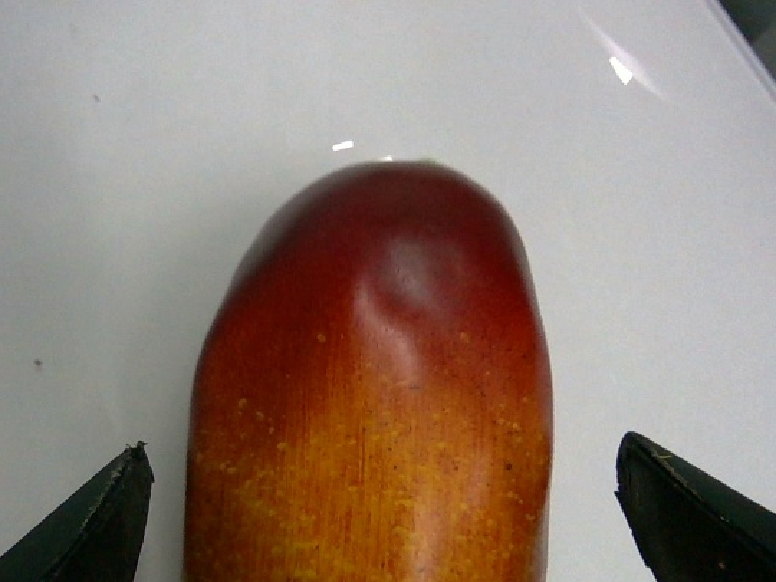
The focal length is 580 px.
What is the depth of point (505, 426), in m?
0.08
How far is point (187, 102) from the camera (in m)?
0.15
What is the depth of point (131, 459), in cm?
8.7
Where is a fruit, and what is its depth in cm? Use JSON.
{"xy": [371, 439], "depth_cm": 7.4}
